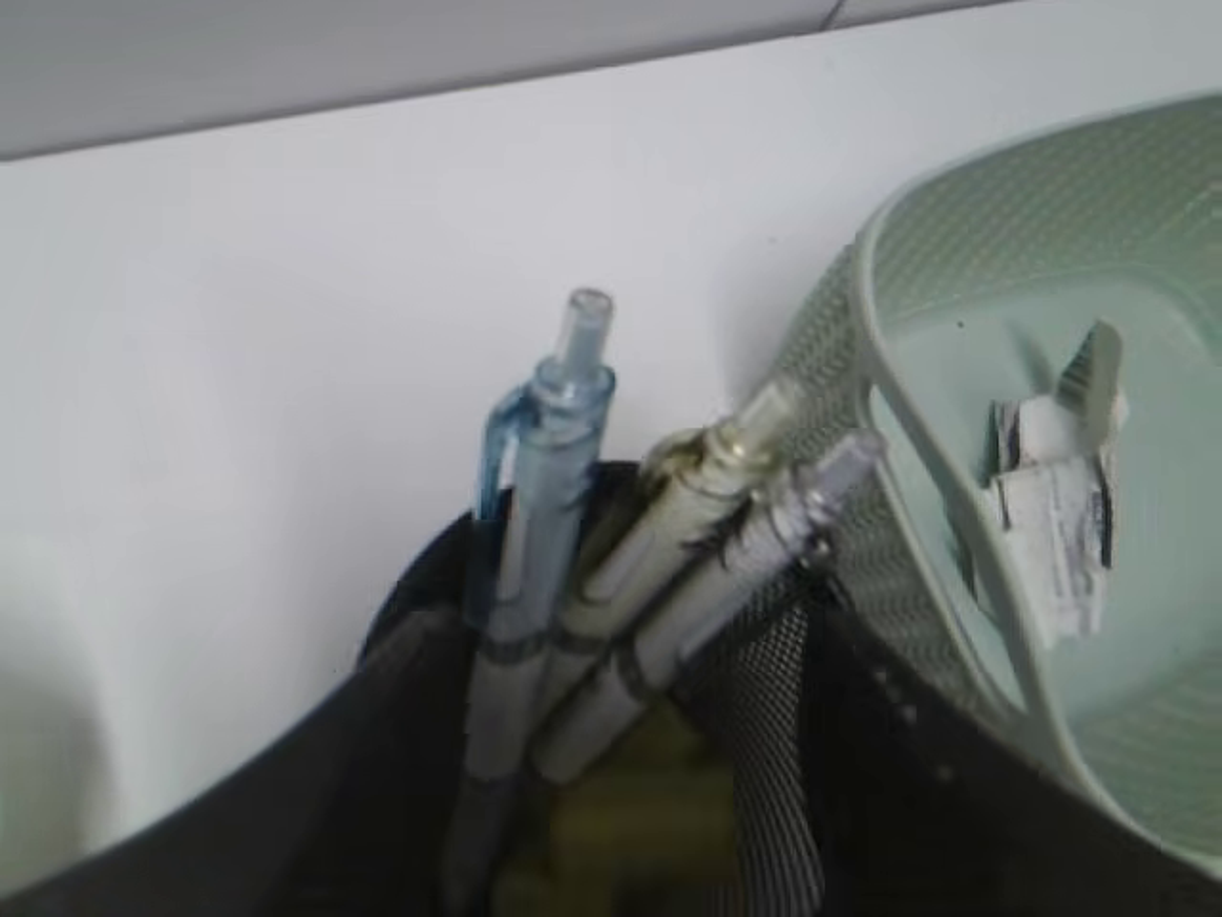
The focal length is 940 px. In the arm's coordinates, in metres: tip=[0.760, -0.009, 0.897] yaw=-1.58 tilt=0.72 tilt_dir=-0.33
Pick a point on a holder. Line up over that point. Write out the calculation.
Holder: at (764, 767)
Spot straight below the gripper: (559, 681)
Gap right in the image ≈ 0.034 m
Gap up in the image ≈ -0.013 m
Image right, in the arm's axes = (cos(yaw), sin(yaw)) = (cos(-1.58), sin(-1.58)) = (-0.009, -1.000)
Image up, in the arm's axes = (-sin(yaw), cos(yaw)) = (1.000, -0.009)
Move = gap right × image right + gap up × image up = 0.034 × (-0.009, -1.000) + (-0.013) × (1.000, -0.009) = (-0.013, -0.034) m
Target = tip + move = (0.760, -0.009) + (-0.013, -0.034) = (0.747, -0.043) m
Length of the move = √((-0.013)² + (-0.034)²) = 0.036 m
Lined up before the move (within 0.02 m)? 0.036 ≥ 0.02, so no
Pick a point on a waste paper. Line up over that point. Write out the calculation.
Waste paper: at (1051, 505)
Spot straight below the gripper: (559, 681)
Gap right in the image ≈ 0.154 m
Gap up in the image ≈ 0.054 m
Image right, in the arm's axes = (cos(yaw), sin(yaw)) = (cos(-1.58), sin(-1.58)) = (-0.009, -1.000)
Image up, in the arm's axes = (-sin(yaw), cos(yaw)) = (1.000, -0.009)
Move = gap right × image right + gap up × image up = 0.154 × (-0.009, -1.000) + 0.054 × (1.000, -0.009) = (0.053, -0.154) m
Target = tip + move = (0.760, -0.009) + (0.053, -0.154) = (0.813, -0.163) m
Length of the move = √(0.053² + (-0.154)²) = 0.163 m
Lined up before the move (within 0.02 m)? 0.163 ≥ 0.02, so no
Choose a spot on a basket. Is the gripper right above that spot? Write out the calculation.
Basket: at (993, 383)
Spot straight below the gripper: (559, 681)
Gap right in the image ≈ 0.153 m
Gap up in the image ≈ 0.096 m
Image right, in the arm's axes = (cos(yaw), sin(yaw)) = (cos(-1.58), sin(-1.58)) = (-0.009, -1.000)
Image up, in the arm's axes = (-sin(yaw), cos(yaw)) = (1.000, -0.009)
Move = gap right × image right + gap up × image up = 0.153 × (-0.009, -1.000) + 0.096 × (1.000, -0.009) = (0.095, -0.154) m
Target = tip + move = (0.760, -0.009) + (0.095, -0.154) = (0.855, -0.163) m
Length of the move = √(0.095² + (-0.154)²) = 0.181 m
Lined up (within 0.02 m)? 0.181 ≥ 0.02, so no
